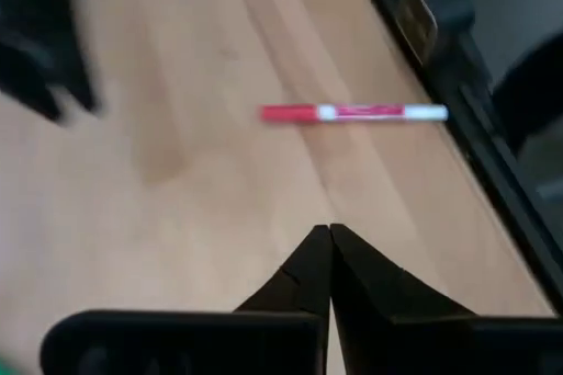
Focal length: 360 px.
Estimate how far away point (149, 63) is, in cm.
33.6
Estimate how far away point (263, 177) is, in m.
0.275
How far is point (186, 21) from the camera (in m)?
0.343
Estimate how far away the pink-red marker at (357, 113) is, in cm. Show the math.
Physical size ≈ 14.1 cm
Endpoints: (260, 113), (448, 113)
Size in the image = 448 - 260 = 188 px
Distance from the camera = focal length × physical size / size in the image = 360 × 14.1 / 188 = 27.0 cm
